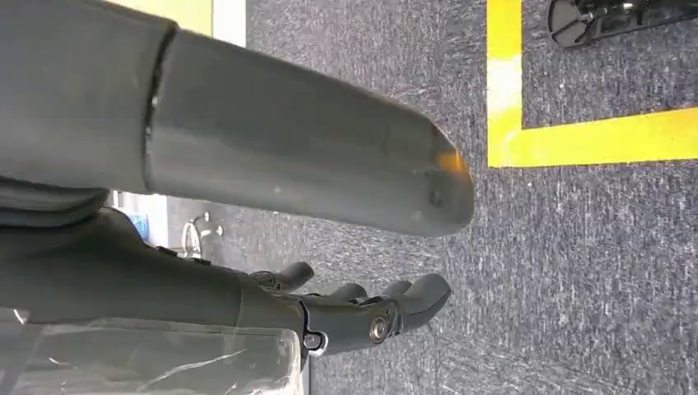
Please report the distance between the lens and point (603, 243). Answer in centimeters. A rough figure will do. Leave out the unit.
53

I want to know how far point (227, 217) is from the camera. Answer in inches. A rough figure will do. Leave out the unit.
63

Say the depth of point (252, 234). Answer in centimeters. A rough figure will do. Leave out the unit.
142

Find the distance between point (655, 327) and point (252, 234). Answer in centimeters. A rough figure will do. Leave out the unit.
124

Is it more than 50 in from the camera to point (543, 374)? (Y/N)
N

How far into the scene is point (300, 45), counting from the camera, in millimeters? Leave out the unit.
1086

